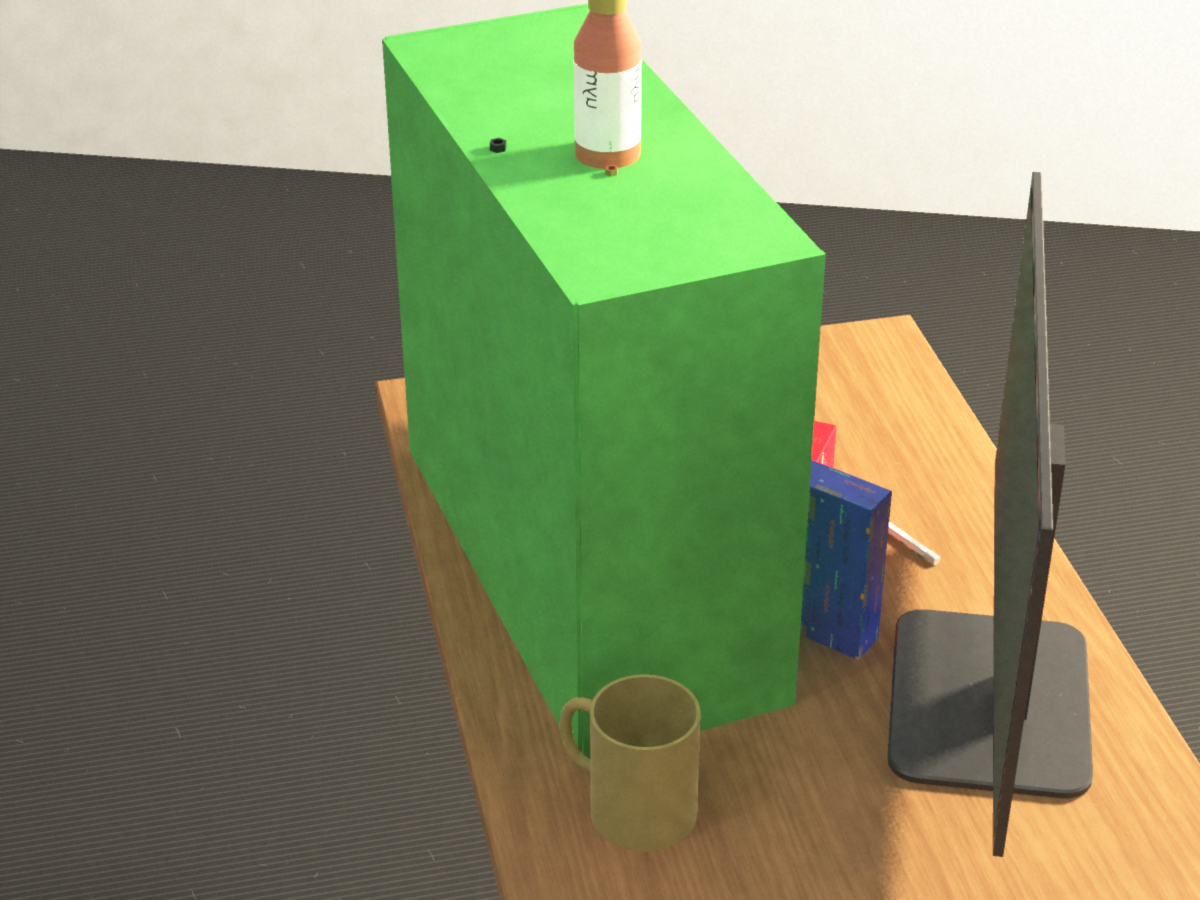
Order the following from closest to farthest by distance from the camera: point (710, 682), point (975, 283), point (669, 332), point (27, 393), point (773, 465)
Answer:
point (669, 332)
point (773, 465)
point (710, 682)
point (27, 393)
point (975, 283)

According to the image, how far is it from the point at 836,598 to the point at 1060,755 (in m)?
0.236

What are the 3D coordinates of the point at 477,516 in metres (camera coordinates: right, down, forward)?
(-0.112, 0.061, 1.957)

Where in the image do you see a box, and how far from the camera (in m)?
(844,560), 1.858 m

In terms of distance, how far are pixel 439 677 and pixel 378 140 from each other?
5.266 feet

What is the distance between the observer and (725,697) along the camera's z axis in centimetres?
182.4

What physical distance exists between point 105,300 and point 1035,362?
2814mm

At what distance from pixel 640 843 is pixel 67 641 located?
1.797 m

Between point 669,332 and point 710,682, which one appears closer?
point 669,332

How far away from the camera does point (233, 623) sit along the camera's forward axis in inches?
131.19

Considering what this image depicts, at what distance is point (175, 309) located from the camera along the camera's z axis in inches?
160.81

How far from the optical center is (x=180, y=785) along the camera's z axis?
304.4 centimetres

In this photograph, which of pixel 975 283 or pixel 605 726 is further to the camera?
pixel 975 283

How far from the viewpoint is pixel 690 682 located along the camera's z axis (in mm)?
1799

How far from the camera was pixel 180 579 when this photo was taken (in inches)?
134.68

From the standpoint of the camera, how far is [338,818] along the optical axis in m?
2.990

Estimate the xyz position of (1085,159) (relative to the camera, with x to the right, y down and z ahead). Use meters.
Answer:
(0.967, -0.578, 4.261)

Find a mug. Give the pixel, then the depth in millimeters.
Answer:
(634, 778), 1676 millimeters

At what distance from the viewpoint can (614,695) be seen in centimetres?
172.6
